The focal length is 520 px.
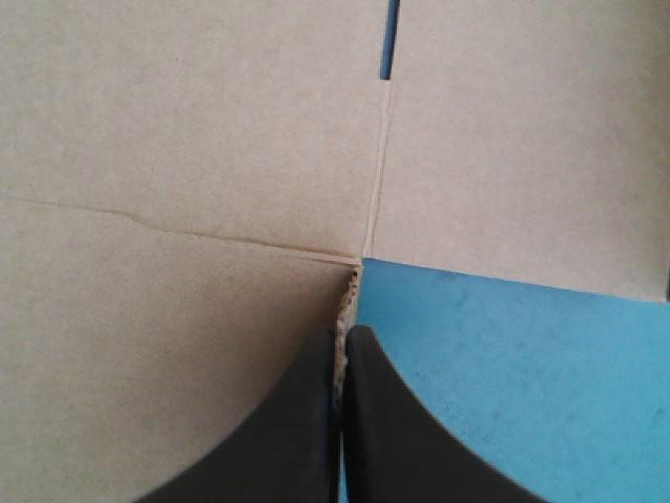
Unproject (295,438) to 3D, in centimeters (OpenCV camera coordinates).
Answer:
(-0.5, 3.0, 7.4)

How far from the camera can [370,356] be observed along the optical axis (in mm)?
101

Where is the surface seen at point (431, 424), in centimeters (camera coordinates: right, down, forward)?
(1.5, 3.0, 8.0)

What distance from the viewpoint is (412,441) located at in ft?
0.244

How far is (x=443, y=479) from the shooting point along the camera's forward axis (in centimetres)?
6.4

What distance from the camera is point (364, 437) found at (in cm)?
7.6

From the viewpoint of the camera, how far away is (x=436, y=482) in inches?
2.50

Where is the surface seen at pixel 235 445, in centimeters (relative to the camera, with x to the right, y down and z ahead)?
(-1.4, 3.0, 7.2)

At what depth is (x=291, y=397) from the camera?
8.6 cm

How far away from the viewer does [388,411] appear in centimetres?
8.3

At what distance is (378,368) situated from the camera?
97 mm

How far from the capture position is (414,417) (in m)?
0.081
